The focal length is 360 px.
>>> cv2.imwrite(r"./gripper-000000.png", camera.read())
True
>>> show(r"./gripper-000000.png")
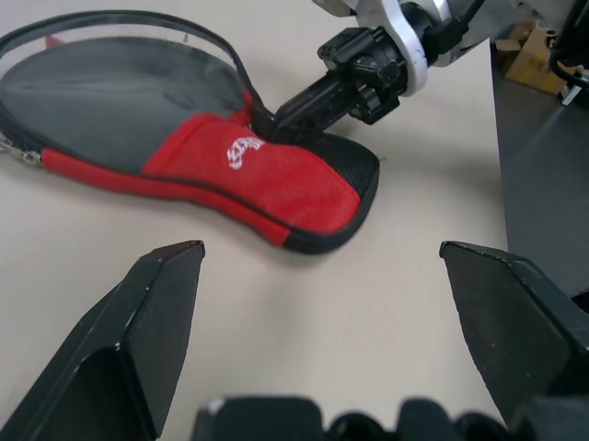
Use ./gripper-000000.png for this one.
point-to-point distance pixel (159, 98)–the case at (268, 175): 11.3 centimetres
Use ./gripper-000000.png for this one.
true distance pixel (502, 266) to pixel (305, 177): 17.0 centimetres
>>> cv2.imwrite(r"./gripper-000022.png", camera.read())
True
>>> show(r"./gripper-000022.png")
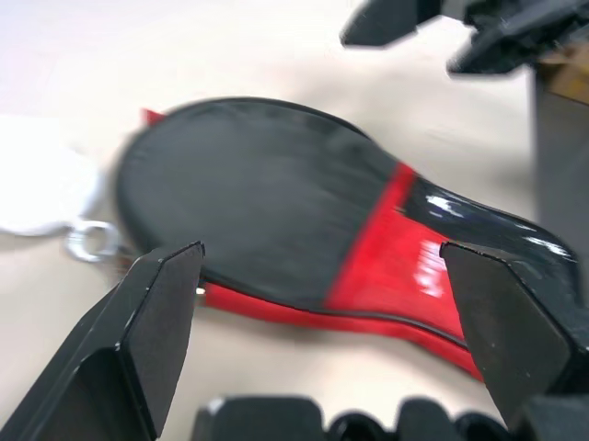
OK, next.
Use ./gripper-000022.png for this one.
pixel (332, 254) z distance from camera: 19.8 centimetres
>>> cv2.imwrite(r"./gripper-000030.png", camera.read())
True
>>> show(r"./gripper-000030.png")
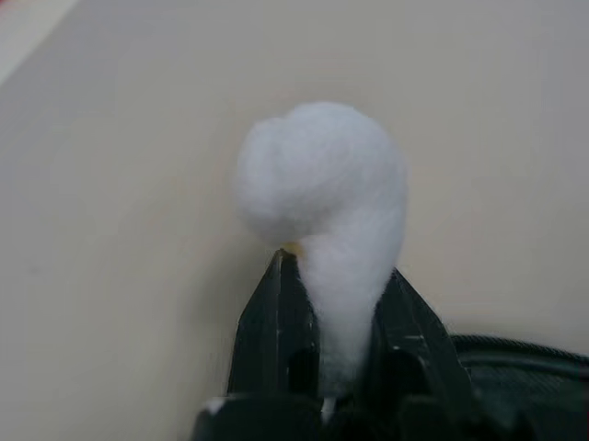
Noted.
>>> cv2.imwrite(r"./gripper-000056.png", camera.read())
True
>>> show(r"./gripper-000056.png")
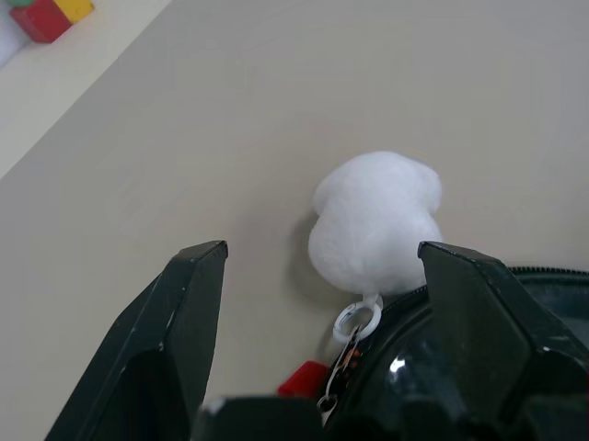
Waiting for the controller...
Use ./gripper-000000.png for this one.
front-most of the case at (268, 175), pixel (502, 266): pixel (502, 266)
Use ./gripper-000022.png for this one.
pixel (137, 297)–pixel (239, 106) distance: 22.9 centimetres
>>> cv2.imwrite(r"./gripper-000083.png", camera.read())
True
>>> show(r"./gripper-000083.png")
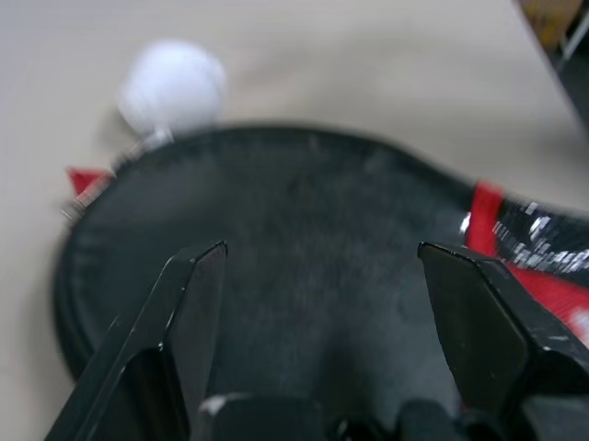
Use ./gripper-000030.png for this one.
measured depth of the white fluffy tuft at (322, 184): 6.4 centimetres
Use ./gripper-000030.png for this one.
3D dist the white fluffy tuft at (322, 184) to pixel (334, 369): 3.4 centimetres
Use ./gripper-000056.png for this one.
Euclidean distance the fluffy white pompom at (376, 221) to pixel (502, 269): 6.8 centimetres
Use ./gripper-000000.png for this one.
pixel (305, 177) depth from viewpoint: 23.7 centimetres
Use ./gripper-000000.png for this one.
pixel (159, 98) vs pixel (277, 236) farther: pixel (159, 98)
